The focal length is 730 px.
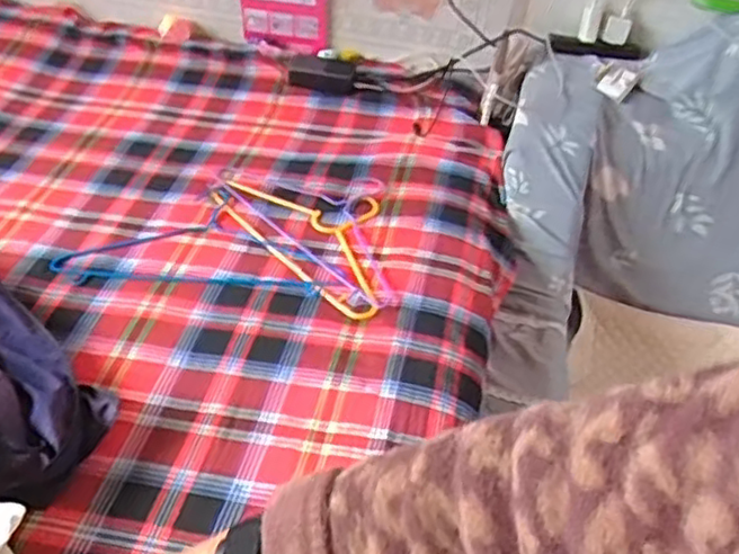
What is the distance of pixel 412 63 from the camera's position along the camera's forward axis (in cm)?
149.4

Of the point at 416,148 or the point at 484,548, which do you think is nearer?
the point at 484,548

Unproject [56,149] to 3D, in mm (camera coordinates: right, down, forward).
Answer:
(-537, -220, 1258)

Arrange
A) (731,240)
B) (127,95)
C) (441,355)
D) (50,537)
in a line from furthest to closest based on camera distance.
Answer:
(127,95), (731,240), (441,355), (50,537)

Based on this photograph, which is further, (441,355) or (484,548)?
(441,355)

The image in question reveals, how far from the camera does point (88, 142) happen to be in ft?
4.20

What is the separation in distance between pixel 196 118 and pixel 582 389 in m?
0.83

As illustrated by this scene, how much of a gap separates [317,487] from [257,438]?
19.77 inches

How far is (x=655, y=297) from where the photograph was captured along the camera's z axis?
1304mm

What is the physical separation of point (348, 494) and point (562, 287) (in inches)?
34.10

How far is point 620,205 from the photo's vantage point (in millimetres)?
1237

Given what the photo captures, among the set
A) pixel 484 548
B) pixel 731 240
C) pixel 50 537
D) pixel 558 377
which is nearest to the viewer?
pixel 484 548

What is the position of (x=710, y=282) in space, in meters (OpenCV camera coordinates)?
(0.598, 0.009, 1.282)

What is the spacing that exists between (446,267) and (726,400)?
82.8cm

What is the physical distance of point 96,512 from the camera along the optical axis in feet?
2.63

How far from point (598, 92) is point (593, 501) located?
1.12 meters

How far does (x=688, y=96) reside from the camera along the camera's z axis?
124.4 centimetres

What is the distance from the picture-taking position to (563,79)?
129.4cm

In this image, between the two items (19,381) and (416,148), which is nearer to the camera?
(19,381)

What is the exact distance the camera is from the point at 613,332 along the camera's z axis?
1.30m

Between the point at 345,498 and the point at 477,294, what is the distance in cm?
72.0

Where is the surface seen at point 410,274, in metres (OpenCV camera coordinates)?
(0.060, -0.004, 1.071)

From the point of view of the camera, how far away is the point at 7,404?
0.81 metres
